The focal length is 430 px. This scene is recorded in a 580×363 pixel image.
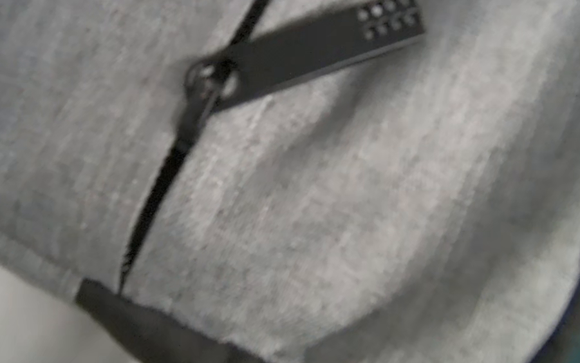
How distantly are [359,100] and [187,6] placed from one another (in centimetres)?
3.8

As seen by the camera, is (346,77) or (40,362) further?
(40,362)

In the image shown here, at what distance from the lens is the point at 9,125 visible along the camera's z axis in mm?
79

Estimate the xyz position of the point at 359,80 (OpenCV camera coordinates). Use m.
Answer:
(0.013, -0.018, 0.087)

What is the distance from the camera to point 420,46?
89mm

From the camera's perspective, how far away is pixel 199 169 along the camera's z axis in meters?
0.080

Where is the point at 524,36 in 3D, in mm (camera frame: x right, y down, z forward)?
(45, -26, 91)

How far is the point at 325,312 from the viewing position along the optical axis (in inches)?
3.09

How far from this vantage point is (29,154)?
0.258ft

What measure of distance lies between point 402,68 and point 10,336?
4.49 inches

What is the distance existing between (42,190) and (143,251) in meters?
0.023

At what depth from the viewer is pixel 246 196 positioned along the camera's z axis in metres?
0.080

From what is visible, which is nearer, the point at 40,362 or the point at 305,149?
the point at 305,149

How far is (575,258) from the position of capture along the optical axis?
0.080 metres

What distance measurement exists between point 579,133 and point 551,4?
0.025 meters

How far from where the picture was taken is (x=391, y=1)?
8.9cm

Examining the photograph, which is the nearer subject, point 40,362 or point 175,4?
point 175,4

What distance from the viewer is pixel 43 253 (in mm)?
80

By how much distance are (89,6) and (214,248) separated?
0.052 m

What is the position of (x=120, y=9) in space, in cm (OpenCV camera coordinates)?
(-3.5, -3.2, 8.4)
